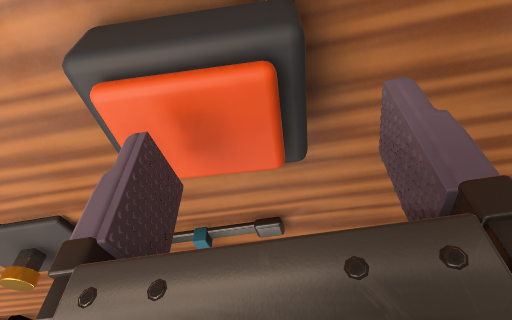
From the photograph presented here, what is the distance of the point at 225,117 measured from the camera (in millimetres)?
147

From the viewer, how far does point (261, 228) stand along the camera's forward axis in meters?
0.31

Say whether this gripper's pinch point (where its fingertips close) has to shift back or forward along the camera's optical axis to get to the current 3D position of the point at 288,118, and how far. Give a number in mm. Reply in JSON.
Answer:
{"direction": "forward", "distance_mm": 33}

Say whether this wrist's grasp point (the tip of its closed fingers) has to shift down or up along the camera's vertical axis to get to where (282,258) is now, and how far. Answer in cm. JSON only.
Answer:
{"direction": "down", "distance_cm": 2.9}

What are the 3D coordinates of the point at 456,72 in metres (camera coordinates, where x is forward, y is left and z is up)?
(0.195, -0.131, 0.057)

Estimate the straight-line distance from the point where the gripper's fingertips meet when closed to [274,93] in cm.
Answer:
2.5

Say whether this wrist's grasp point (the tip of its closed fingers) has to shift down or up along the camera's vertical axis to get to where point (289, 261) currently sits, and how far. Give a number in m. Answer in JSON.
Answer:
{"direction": "down", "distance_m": 0.030}

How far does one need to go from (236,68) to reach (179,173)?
0.245ft

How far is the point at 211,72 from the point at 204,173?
0.212ft

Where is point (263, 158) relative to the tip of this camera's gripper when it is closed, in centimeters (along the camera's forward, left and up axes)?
(3.7, 0.1, -0.7)

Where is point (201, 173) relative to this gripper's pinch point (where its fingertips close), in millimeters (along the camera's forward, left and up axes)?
(46, 37, -16)

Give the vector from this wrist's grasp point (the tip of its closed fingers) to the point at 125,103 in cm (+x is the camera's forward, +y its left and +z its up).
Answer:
(0.9, 6.6, 1.8)

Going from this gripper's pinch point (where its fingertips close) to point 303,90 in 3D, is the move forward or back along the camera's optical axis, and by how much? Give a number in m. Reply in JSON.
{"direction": "forward", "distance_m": 0.024}

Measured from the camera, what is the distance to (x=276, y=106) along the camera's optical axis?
0.14 metres

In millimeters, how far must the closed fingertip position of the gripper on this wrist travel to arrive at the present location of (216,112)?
32

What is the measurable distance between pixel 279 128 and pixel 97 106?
0.09m

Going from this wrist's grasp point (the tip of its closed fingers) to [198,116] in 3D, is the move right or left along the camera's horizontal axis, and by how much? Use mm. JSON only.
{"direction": "left", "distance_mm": 33}

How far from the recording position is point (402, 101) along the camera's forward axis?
9.9 centimetres

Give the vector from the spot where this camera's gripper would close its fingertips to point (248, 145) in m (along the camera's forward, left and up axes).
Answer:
(0.030, 0.009, 0.000)

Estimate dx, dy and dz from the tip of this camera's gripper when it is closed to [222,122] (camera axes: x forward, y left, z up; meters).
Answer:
(0.018, 0.022, 0.011)
